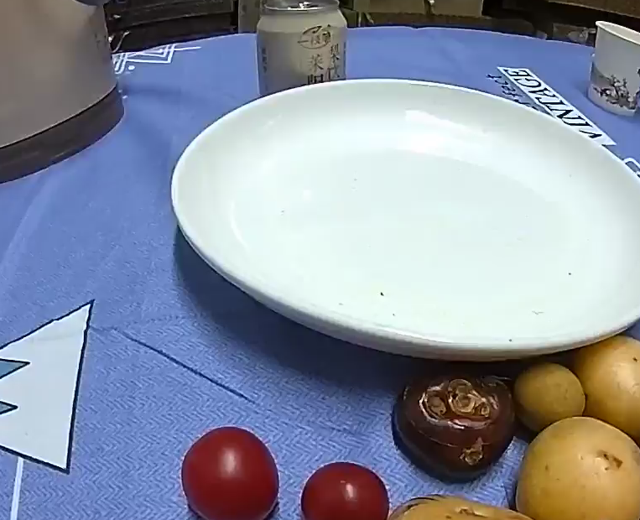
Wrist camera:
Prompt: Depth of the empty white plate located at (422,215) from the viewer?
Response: 27.1 cm

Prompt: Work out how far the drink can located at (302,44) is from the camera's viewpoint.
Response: 33.9 cm

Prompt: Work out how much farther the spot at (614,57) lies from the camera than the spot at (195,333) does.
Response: 19.5 cm

